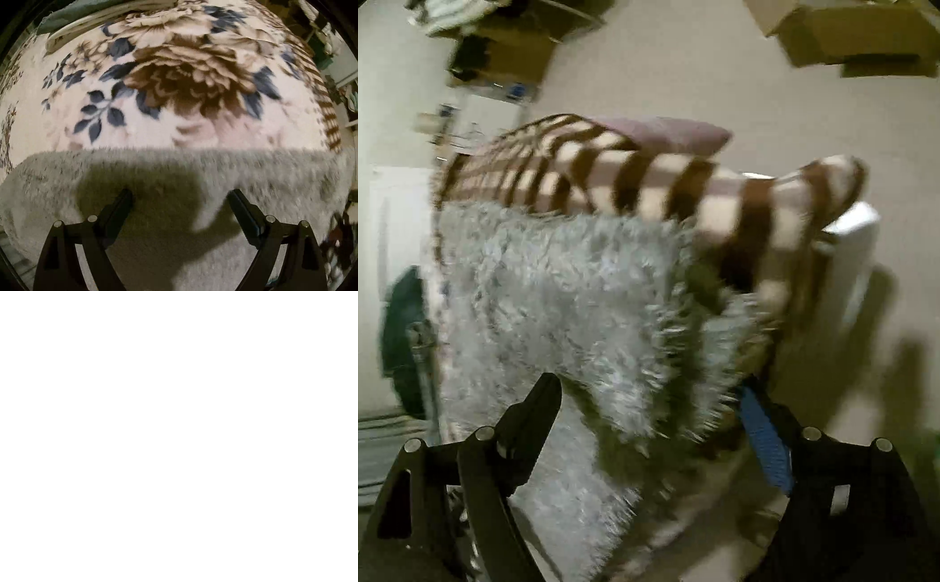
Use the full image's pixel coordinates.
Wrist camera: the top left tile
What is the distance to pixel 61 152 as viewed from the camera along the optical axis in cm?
12.8

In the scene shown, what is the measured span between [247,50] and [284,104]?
0.300ft

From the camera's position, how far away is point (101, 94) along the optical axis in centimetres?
13.5

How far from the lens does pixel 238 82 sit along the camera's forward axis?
0.13 m

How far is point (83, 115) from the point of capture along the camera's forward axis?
0.13m

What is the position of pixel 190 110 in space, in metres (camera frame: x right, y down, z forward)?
(0.011, -0.041, 0.132)

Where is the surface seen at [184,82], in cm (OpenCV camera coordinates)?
(0.6, -7.4, 13.5)

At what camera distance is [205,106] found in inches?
5.22

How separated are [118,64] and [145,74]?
4.6 cm

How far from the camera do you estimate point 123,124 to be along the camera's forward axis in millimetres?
132

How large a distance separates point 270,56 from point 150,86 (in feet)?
0.62

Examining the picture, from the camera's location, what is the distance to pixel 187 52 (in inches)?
5.37

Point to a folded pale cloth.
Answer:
(89,25)

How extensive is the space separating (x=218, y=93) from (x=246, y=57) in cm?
8.3

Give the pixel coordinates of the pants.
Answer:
(179, 170)

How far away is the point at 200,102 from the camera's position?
0.436 ft
